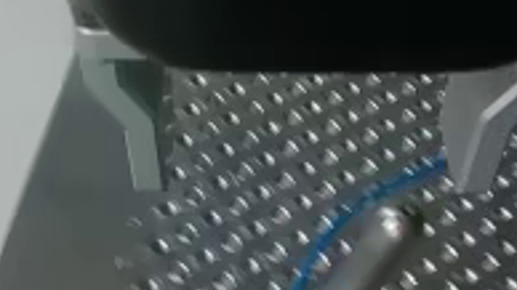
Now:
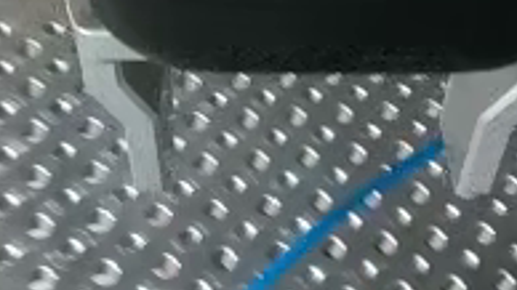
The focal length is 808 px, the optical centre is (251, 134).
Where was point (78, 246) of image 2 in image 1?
[351, 145]
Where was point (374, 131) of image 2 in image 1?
out of view
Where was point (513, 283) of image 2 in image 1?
out of view
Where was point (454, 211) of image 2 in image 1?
out of view
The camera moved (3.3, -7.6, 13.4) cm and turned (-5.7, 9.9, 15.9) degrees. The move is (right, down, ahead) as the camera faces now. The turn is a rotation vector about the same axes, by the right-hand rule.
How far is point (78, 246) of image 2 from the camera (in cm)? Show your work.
Same point in image 1: (351, 145)
Lens distortion: small
Corrected for the turn = (351, 145) rotated by (5.7, -9.9, -15.9) degrees = (201, 57)
Parallax in y = 57 - 246 = -189 px
Pixels from centre = 57 - 134 = -77 px
Depth = (focal length · move down - pixels from centre · move ahead) / parallax = (808 · (-7.6) - (-77) · 13.4) / (-189) = (-6140.8 - (-1031.8)) / (-189) = -5109 / (-189) = 27.0 cm
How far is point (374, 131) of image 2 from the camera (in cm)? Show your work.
Same point in image 1: out of view, so can't triangulate
Depth by eye ≈ 32.5 cm
